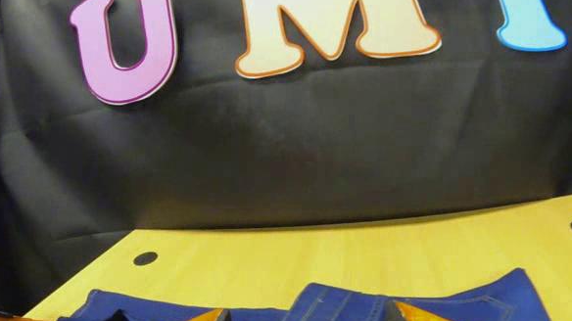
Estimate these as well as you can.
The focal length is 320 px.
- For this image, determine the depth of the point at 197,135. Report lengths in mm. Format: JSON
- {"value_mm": 590}
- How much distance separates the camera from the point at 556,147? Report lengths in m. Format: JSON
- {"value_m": 0.46}
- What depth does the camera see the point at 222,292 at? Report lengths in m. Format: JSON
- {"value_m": 0.46}
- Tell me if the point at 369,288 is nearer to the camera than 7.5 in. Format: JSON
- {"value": false}
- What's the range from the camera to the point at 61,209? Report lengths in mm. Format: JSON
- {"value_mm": 712}
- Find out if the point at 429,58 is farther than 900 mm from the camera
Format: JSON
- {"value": false}
